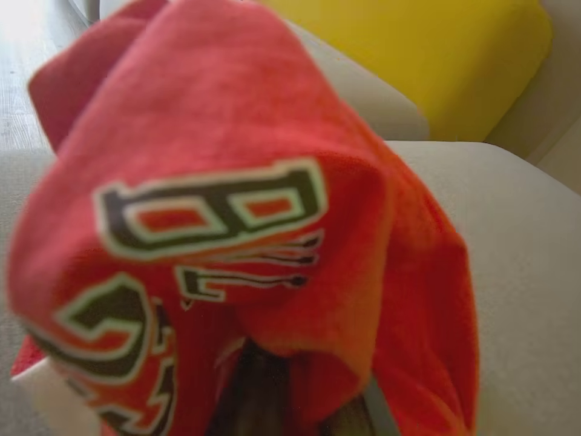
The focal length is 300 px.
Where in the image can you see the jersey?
(227, 241)

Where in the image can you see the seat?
[548, 273]

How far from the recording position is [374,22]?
0.866 metres

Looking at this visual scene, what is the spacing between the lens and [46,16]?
4.239ft

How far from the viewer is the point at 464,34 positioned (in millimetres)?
677

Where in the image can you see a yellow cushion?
[428,60]

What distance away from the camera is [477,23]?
656 mm
